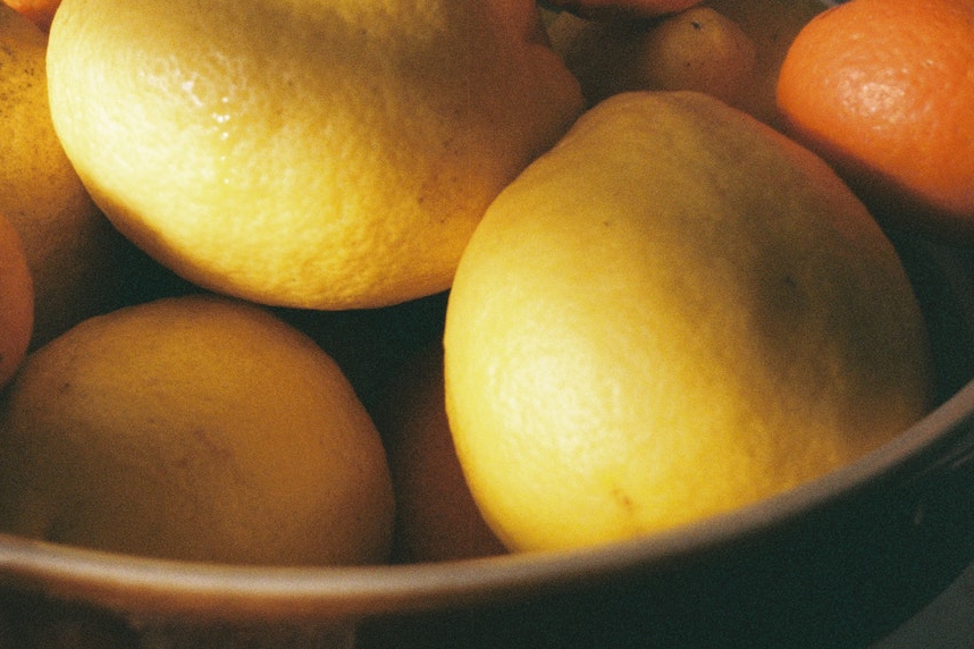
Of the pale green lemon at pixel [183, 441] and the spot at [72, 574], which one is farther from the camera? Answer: The pale green lemon at pixel [183, 441].
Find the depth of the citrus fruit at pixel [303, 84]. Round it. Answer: 11 inches.
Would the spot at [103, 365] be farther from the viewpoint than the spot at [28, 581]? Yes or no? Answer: Yes.
